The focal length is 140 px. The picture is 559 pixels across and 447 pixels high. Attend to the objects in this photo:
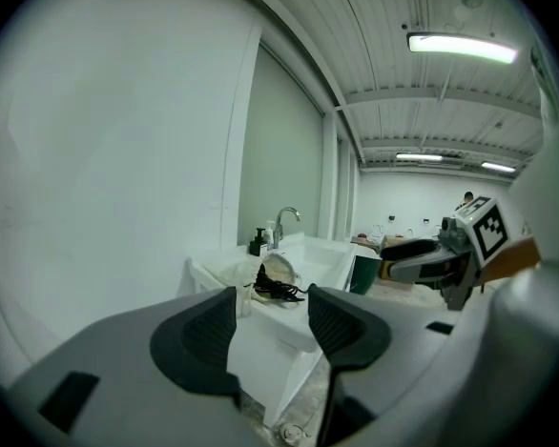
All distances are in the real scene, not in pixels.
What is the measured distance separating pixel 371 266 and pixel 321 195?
1.183m

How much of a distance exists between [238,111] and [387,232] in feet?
17.150

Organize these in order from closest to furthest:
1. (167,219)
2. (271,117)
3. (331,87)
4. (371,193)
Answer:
1. (167,219)
2. (271,117)
3. (331,87)
4. (371,193)

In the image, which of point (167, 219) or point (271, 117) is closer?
point (167, 219)

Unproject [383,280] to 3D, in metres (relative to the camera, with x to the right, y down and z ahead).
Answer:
(1.758, 0.987, 2.081)

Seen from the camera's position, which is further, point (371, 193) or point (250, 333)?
point (371, 193)

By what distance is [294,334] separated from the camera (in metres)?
0.260

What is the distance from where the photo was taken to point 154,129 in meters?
0.342

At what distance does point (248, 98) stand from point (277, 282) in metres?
0.922

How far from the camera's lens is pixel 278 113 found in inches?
42.49

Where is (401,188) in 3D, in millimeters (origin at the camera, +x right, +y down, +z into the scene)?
(3966, -1103, 3818)

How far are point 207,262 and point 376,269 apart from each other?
168.0 cm

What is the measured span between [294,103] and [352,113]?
1744 millimetres

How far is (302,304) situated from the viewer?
15.26 inches

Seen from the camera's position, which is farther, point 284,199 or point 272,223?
point 284,199

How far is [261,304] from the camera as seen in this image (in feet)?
1.124

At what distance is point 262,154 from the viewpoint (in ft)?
3.277

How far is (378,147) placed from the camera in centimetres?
295.0

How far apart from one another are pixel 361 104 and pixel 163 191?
109.70 inches

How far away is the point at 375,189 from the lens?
4.294m

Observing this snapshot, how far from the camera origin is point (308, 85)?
136.6cm

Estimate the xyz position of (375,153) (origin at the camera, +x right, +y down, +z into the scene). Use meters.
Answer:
(2.944, -2.091, 3.660)

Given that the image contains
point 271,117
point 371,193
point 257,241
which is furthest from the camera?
point 371,193
